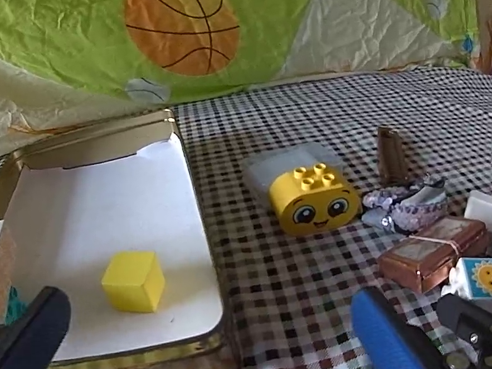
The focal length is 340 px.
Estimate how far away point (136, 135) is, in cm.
38.3
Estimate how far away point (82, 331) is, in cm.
19.0
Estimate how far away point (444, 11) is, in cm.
47.5
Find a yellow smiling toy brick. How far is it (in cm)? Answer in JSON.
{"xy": [313, 199], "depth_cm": 22.7}
